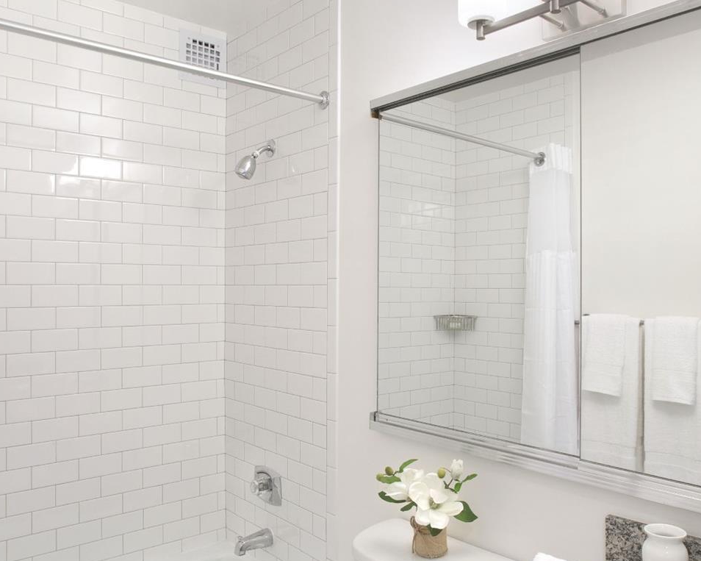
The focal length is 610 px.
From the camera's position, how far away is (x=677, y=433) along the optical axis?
47.4 inches

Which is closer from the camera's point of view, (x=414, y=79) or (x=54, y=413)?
(x=414, y=79)

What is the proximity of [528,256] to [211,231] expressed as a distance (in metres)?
1.58

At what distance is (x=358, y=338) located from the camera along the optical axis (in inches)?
79.6

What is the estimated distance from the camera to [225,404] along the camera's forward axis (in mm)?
2673

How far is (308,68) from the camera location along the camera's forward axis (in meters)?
2.28

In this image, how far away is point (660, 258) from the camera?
1.25 m

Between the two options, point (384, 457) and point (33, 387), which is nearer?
point (384, 457)

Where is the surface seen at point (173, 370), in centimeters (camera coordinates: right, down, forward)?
(-73, 38, 255)

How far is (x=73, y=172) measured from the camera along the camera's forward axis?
2353 mm

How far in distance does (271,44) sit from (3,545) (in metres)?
2.11

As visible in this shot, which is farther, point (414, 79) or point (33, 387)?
point (33, 387)

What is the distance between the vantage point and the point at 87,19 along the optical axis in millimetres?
2435

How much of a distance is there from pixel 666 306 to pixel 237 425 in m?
1.85

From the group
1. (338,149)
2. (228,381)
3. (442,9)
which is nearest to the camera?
(442,9)

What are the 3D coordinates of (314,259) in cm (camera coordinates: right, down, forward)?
(-13, -7, 219)

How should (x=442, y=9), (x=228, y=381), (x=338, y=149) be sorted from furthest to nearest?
(x=228, y=381) > (x=338, y=149) > (x=442, y=9)

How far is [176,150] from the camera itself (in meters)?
2.61

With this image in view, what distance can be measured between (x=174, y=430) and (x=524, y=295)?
1659mm

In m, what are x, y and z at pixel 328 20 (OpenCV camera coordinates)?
(-0.07, -0.91, 2.21)

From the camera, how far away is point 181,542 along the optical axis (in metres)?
2.54

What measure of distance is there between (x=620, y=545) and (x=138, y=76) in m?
2.33

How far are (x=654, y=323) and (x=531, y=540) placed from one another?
2.06 ft
